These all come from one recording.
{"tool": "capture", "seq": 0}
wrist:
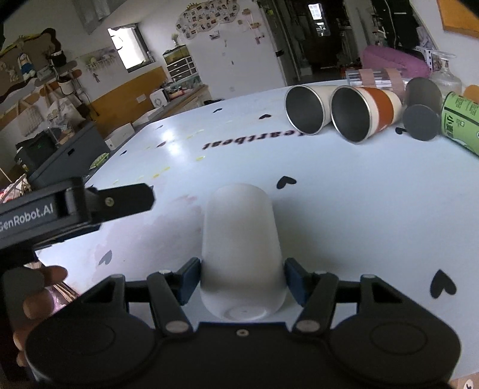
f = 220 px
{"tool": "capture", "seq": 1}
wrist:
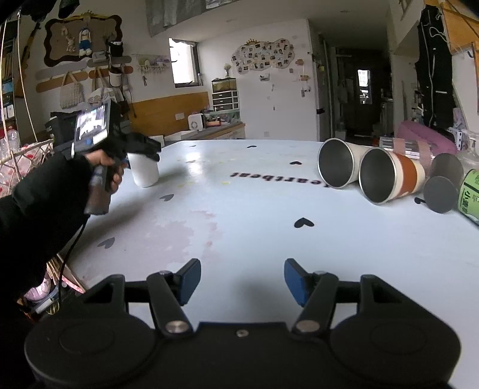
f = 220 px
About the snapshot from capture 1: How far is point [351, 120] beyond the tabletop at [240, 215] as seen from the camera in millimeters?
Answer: approx. 3463 mm
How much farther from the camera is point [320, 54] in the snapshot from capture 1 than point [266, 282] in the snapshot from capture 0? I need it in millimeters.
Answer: 2396 mm
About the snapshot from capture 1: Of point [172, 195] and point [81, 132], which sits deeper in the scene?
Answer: point [172, 195]
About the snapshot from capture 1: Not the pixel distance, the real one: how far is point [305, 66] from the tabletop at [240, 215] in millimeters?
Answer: approx. 2757 mm
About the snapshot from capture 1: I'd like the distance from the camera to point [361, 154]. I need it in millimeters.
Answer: approx. 315 mm
